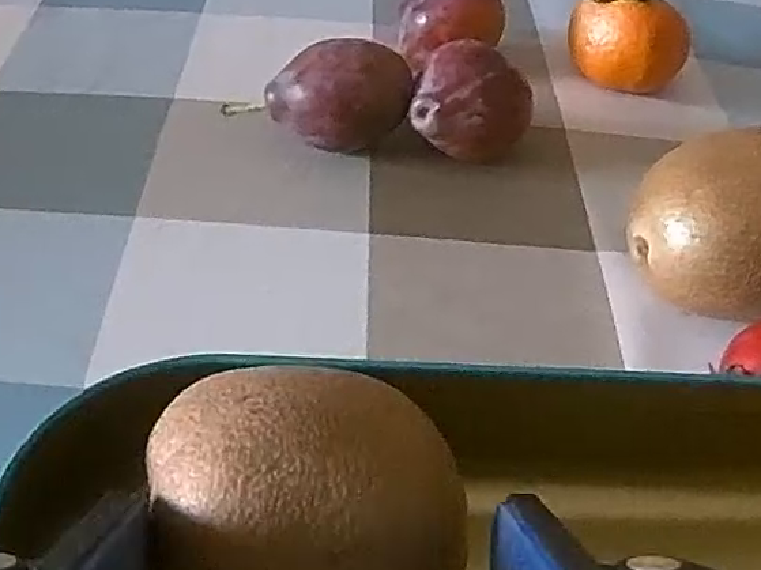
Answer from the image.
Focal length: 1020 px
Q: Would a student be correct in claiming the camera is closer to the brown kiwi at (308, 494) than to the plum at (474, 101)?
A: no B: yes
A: B
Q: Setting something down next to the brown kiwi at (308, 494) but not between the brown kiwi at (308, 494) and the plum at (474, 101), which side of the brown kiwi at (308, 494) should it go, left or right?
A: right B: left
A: B
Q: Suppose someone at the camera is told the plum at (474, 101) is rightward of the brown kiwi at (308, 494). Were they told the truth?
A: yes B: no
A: A
